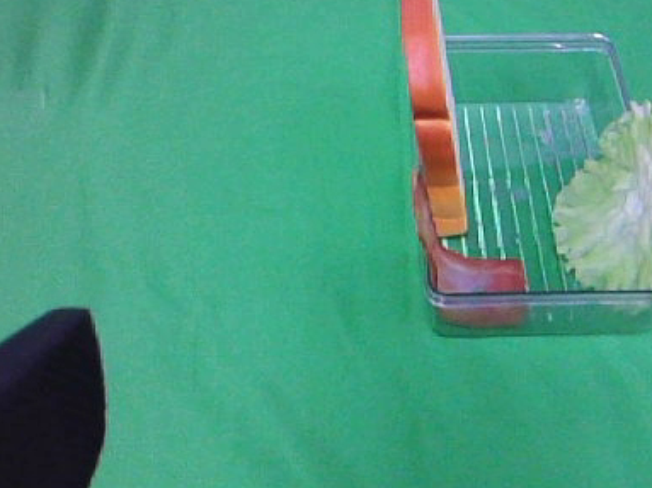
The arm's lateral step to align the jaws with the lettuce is 13.1 cm right.
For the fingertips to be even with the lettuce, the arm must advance 33.1 cm.
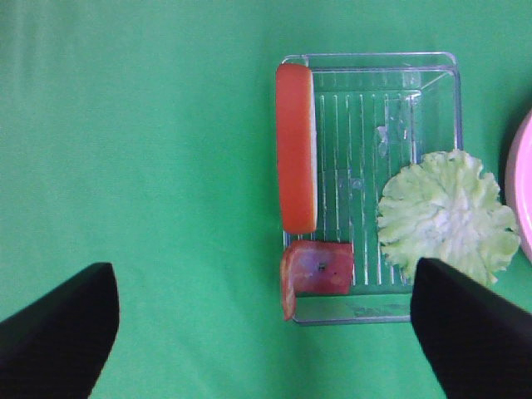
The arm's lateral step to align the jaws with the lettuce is 14.1 cm right.
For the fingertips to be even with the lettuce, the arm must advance 18.8 cm.
